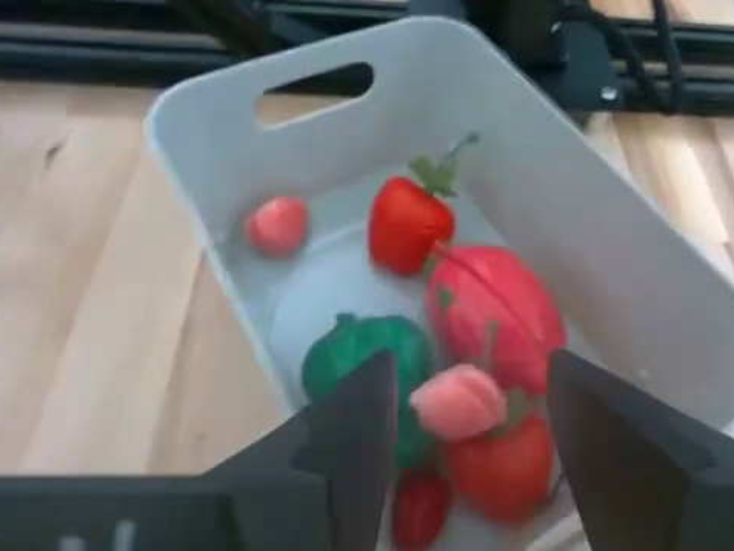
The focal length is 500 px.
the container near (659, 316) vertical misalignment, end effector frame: down: 2.1 centimeters
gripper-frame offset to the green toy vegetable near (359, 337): left: 3.5 centimeters, down: 2.4 centimeters, forward: 5.9 centimeters
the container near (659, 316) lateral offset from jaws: right: 7.4 centimeters
